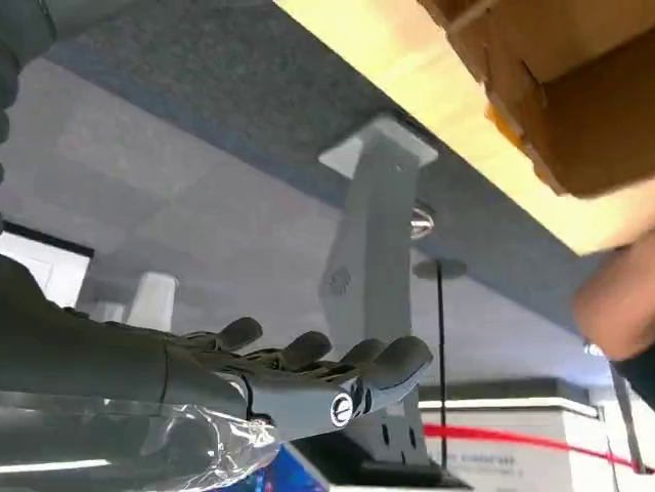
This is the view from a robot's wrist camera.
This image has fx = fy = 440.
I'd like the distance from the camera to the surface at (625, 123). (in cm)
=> 17.7cm
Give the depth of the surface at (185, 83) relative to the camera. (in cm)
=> 125.1cm
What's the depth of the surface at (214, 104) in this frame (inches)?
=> 52.2in
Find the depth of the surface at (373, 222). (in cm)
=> 128.6cm
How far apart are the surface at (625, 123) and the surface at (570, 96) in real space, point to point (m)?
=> 0.029m
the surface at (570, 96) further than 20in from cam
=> nope
